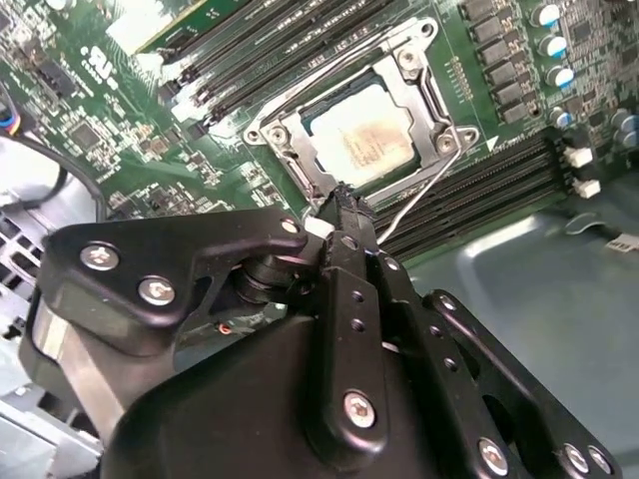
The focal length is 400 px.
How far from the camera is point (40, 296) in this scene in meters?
0.069

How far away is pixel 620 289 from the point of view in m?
0.172

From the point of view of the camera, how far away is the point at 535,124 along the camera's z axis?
196 millimetres

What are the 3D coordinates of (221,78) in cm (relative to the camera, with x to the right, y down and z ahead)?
(-4.4, -7.4, 18.2)

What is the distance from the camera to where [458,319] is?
110 millimetres

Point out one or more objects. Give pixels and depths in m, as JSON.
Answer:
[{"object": "cpu cover", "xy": [425, 101], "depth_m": 0.184}]

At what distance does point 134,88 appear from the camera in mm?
188

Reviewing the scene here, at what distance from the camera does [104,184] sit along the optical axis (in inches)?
8.51

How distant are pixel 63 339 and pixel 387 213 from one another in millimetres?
178

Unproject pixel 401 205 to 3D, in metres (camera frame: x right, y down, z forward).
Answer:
(0.047, -0.018, 0.220)

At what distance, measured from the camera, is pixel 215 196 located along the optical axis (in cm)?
22.0

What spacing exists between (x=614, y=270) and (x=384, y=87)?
0.442 ft

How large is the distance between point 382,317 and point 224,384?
5.4 cm

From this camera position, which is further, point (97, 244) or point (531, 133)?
point (531, 133)

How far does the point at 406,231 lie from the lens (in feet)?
0.755

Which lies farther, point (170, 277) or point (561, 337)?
point (561, 337)

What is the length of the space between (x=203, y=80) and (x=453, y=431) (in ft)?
0.566

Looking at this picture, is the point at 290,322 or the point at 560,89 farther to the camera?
the point at 560,89
